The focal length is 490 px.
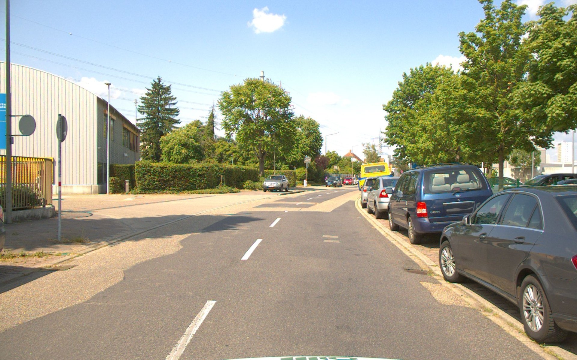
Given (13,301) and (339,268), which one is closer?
(13,301)

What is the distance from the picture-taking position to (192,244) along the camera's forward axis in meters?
10.5

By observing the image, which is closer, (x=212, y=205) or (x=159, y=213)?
(x=159, y=213)

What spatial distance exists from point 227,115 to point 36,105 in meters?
22.0

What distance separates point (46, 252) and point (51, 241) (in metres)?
1.24

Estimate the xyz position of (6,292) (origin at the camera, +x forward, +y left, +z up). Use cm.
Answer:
(654, 386, -149)

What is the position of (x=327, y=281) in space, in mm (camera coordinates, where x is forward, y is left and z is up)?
(6878, -489, -1417)

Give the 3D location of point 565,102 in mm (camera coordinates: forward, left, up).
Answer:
(12336, -6930, 1817)

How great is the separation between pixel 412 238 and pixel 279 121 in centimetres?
4258

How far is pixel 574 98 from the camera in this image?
12207mm

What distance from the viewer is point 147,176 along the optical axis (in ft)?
130

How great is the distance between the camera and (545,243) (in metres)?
4.69

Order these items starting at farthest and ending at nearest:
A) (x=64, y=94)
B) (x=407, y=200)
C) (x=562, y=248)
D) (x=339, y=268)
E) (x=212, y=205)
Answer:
(x=64, y=94)
(x=212, y=205)
(x=407, y=200)
(x=339, y=268)
(x=562, y=248)

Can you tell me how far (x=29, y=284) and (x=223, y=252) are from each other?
3.34 metres

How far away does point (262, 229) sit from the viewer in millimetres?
13226

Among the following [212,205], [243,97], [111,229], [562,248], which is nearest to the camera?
[562,248]

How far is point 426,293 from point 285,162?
223 ft

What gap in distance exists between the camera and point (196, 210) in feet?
68.6

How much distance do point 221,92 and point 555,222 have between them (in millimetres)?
53775

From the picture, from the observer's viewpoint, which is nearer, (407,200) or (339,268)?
(339,268)

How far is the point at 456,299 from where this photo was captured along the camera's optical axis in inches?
242

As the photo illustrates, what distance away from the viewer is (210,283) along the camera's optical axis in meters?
6.66

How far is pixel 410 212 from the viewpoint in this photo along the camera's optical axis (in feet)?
36.8
